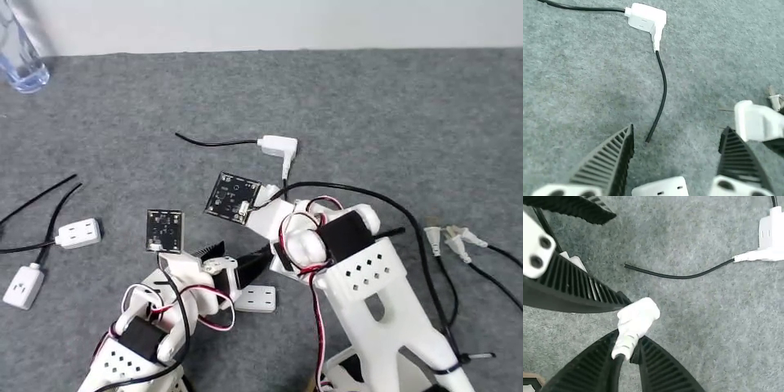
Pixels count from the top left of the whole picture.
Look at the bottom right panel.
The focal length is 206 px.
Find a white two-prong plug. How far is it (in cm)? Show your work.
Position in the image: (636, 316)
Edges: (611, 352), (650, 298)
Apparent size = √((650 - 611)² + (352 - 298)²) = 67 px
Physical size ≈ 4.0 cm
Depth = focal length × physical size / apparent size = 206 × 4.0 / 67 = 12.3 cm
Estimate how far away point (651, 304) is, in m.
0.124
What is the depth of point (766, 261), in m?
0.253
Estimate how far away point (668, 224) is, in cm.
21.8
